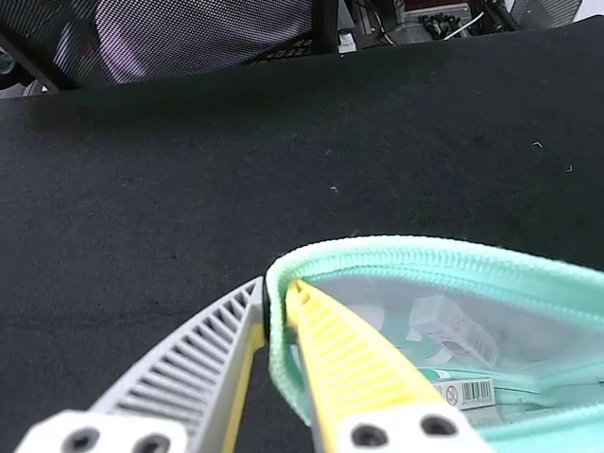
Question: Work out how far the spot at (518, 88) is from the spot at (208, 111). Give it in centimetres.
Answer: The distance is about 24.5 cm.

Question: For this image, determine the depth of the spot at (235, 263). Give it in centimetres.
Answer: Roughly 30.2 cm from the viewpoint.

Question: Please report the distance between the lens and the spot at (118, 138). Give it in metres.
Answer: Maybe 0.350 m.

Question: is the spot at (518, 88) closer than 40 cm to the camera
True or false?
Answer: true

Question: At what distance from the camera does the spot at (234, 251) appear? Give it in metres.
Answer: About 0.306 m from the camera.

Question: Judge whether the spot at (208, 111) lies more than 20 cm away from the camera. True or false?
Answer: true

